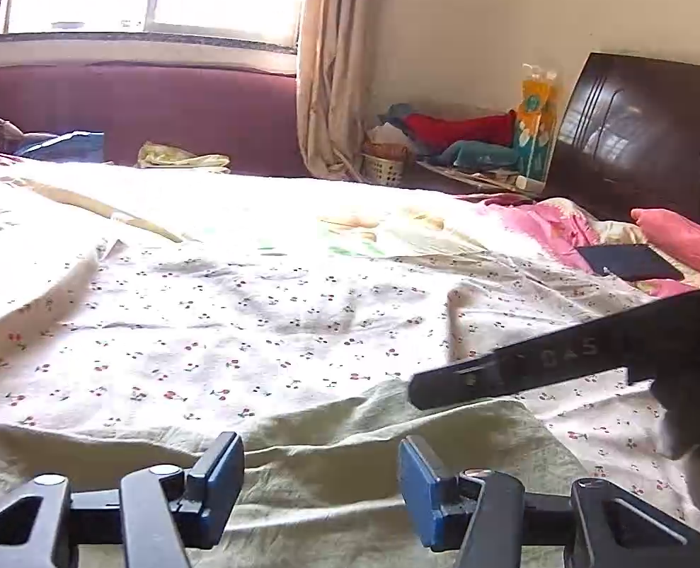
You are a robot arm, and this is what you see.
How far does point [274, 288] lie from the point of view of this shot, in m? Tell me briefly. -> About 0.57 m from the camera.
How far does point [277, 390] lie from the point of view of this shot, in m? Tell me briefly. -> About 0.40 m from the camera.
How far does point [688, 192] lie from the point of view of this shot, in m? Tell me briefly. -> About 1.20 m from the camera.
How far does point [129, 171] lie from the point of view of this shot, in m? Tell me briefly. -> About 1.06 m from the camera.
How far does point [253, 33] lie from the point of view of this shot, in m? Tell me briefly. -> About 2.23 m from the camera.
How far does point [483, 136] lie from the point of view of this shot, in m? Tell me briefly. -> About 2.02 m from the camera.
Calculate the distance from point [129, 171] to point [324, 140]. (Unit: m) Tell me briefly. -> Roughly 1.25 m in a straight line.
